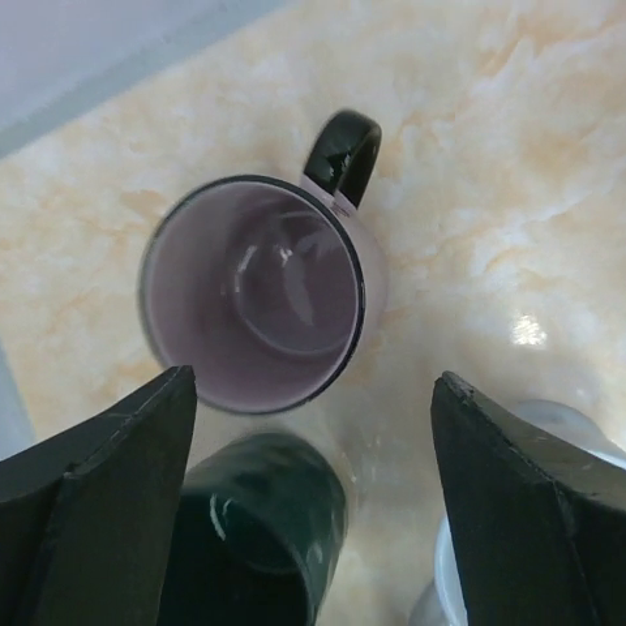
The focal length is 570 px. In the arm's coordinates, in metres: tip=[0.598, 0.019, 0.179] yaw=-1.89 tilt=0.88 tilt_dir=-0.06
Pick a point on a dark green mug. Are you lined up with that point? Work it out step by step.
Dark green mug: at (239, 553)
Where the gripper would land if it went straight down: (354, 362)
Gap right in the image ≈ -0.083 m
Gap up in the image ≈ -0.119 m
Image right, in the arm's axes = (cos(yaw), sin(yaw)) = (cos(-1.89), sin(-1.89)) = (-0.314, -0.949)
Image up, in the arm's axes = (-sin(yaw), cos(yaw)) = (0.949, -0.314)
Move = gap right × image right + gap up × image up = -0.083 × (-0.314, -0.949) + (-0.119) × (0.949, -0.314) = (-0.087, 0.116) m
Goal = tip + move = (0.598, 0.019) + (-0.087, 0.116) = (0.511, 0.135) m
Distance to move = √((-0.087)² + 0.116²) = 0.145 m
Lined up (within 0.02 m)? 0.145 ≥ 0.02, so no
